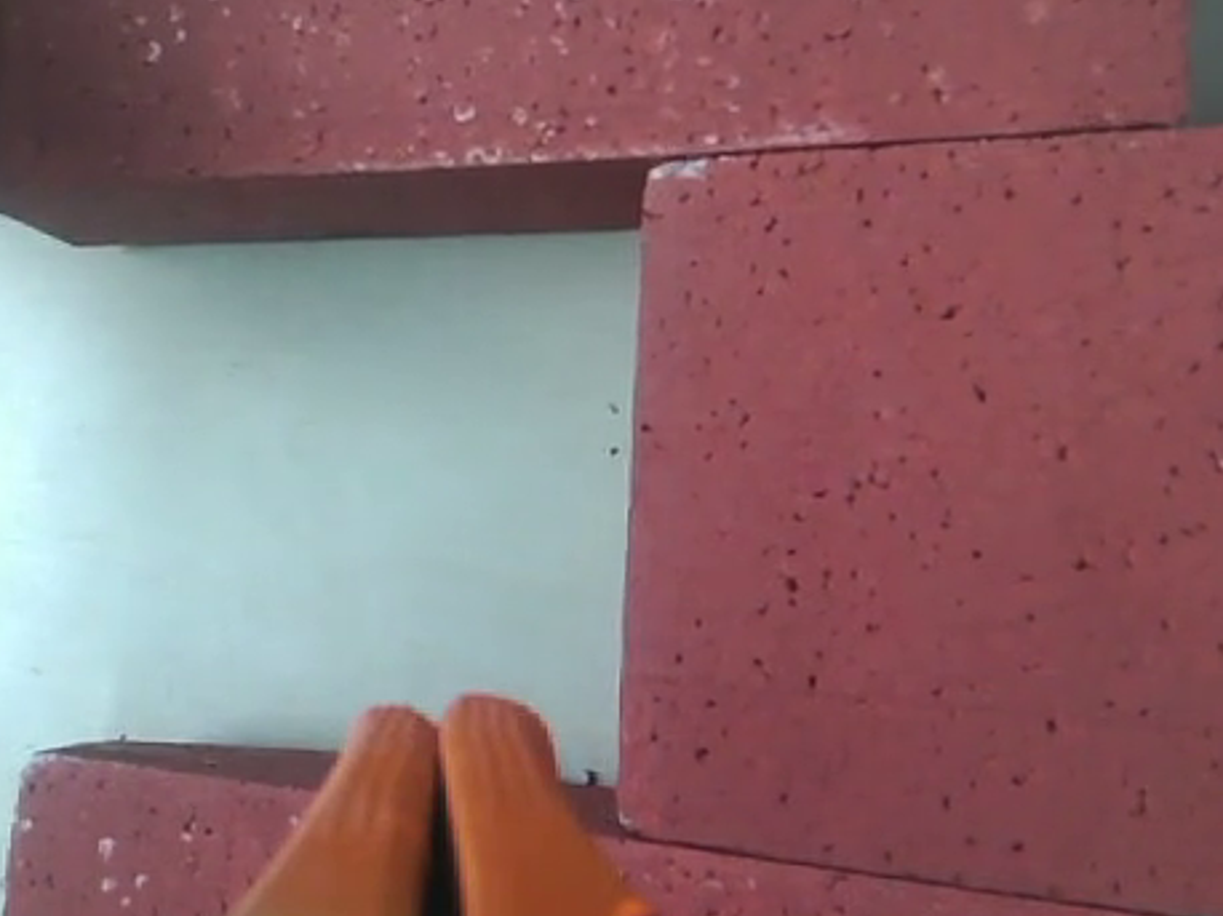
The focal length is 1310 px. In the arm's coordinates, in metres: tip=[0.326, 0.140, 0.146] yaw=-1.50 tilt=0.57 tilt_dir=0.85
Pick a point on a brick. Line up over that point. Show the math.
Brick: at (279, 52)
Going straight down, the gripper lands at: (705, 669)
Gap right in the picture: about -0.094 m
Gap up in the picture: about 0.121 m
Picture right, in the arm's axes = (cos(yaw), sin(yaw)) = (cos(-1.50), sin(-1.50)) = (0.071, -0.997)
Picture up, in the arm's axes = (-sin(yaw), cos(yaw)) = (0.997, 0.071)
Move = gap right * picture right + gap up * picture up = -0.094 * (0.071, -0.997) + 0.121 * (0.997, 0.071) = (0.114, 0.102) m
Goal = tip + move = (0.326, 0.140) + (0.114, 0.102) = (0.440, 0.242) m
Length of the move = sqrt(0.114^2 + 0.102^2) = 0.153 m
Lined up already (within 0.02 m)? 0.153 >= 0.02, so no
